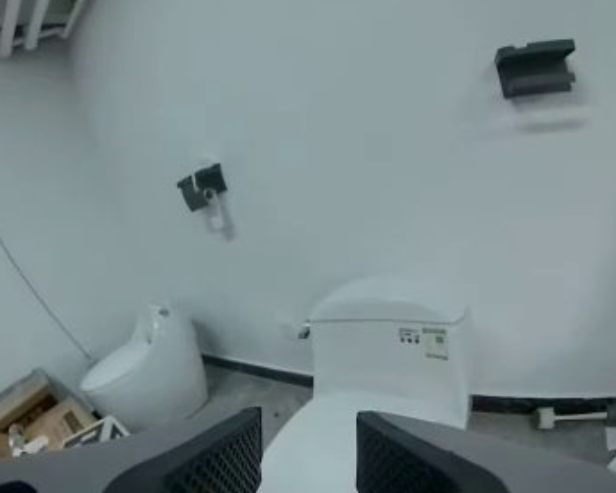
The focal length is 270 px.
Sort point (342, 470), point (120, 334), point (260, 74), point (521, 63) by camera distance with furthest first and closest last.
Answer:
point (120, 334)
point (260, 74)
point (521, 63)
point (342, 470)

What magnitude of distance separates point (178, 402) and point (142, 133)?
4.549ft

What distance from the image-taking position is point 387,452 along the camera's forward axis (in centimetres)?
7.5

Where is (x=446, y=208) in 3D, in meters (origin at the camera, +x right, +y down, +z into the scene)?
(0.370, -0.107, 0.682)

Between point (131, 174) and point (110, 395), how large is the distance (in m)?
1.17

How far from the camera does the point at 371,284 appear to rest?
2.076 feet

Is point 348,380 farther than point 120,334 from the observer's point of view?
No

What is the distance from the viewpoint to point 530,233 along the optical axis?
58.3 cm

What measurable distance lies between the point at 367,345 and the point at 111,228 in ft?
5.85

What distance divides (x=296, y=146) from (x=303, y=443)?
0.81m

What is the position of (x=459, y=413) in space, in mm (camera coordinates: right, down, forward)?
(322, 343, 460)

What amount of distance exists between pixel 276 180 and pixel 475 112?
2.068 feet

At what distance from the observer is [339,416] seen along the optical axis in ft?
1.68

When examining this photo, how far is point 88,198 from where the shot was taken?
1480 millimetres

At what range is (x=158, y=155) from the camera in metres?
1.21

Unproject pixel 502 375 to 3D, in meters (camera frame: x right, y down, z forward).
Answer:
(0.651, 0.412, 0.719)

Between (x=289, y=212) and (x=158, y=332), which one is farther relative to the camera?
(x=158, y=332)

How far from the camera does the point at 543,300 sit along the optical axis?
1.976 ft

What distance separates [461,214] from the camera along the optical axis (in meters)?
0.67

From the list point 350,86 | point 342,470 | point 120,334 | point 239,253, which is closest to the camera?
point 342,470

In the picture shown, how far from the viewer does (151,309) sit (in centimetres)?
122.7

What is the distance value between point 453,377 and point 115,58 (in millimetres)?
1984

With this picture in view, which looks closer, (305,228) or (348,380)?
(348,380)
